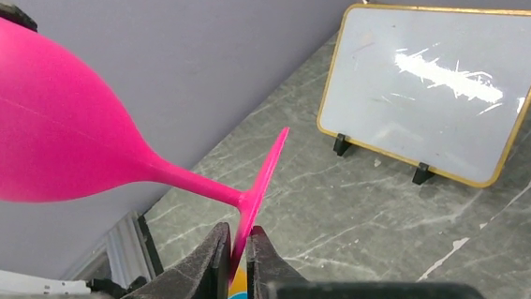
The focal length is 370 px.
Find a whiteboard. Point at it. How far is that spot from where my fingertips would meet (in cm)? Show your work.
Where the fingertips would meet: pixel (246, 228), depth ≈ 14.9 cm
Whiteboard: pixel (431, 86), depth ≈ 50.7 cm
Forward = object depth - fingertip depth = 50.7 - 14.9 = 35.8 cm
Right of the fingertips ≈ 24.8 cm
Down from the fingertips ≈ -15.5 cm
Distance = √(forward² + right² + down²) = √(35.8² + 24.8² + (-15.5)²) = 46.2 cm
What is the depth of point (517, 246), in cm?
43.7
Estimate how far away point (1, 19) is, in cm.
15.0
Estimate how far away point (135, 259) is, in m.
0.791
